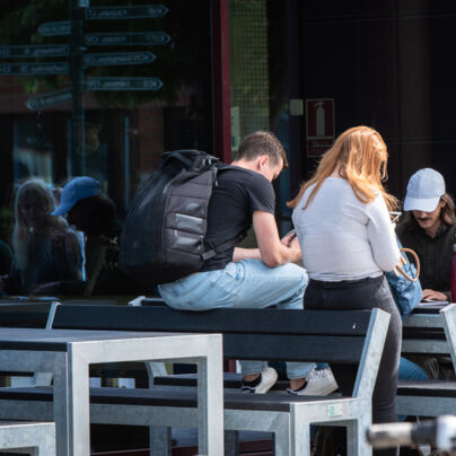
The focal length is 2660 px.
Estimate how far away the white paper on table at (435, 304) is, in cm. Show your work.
Edges: (418, 303), (450, 303)
Physical size ≈ 14.5 cm
Apparent size = 450 - 418 = 32 px
Depth = focal length · physical size / apparent size = 2660 · 14.5 / 32 = 1205.3 cm
